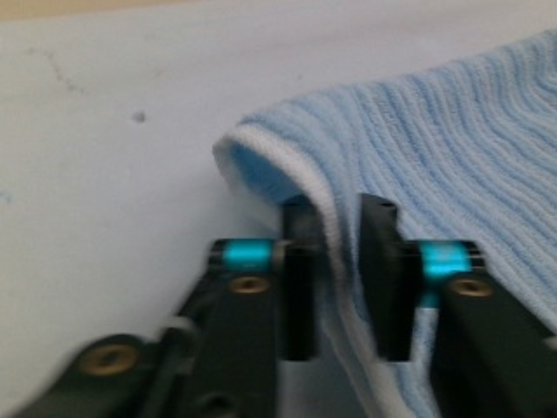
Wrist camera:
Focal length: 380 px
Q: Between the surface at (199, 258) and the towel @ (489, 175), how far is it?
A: Roughly 13.4 centimetres.
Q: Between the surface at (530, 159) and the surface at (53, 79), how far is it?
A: Roughly 22.6 centimetres.
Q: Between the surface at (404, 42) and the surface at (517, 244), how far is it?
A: Roughly 16.0 centimetres.
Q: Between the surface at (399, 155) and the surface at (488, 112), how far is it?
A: Roughly 6.4 centimetres.
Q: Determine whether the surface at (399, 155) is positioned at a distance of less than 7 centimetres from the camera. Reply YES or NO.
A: NO.
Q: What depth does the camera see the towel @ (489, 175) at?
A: Roughly 16.8 centimetres.
